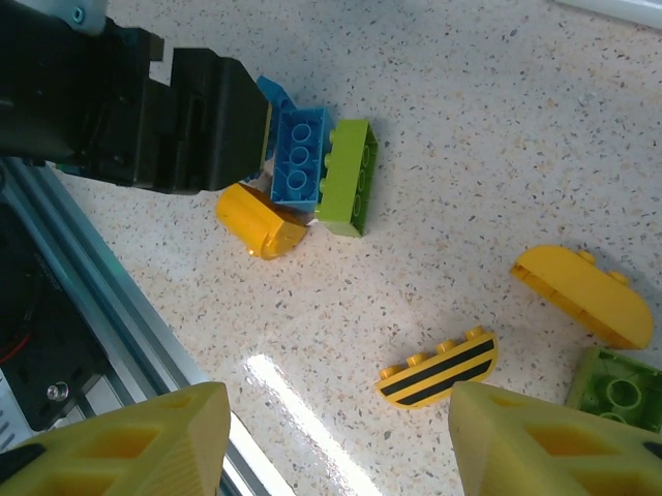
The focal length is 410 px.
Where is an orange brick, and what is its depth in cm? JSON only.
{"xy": [260, 221], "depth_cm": 23.8}
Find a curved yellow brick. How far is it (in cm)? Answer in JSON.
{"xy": [584, 295], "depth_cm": 18.2}
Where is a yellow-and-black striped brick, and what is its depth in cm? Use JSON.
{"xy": [440, 368], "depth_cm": 19.3}
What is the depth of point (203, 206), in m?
0.29
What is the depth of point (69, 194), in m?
0.34
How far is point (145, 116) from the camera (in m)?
0.15
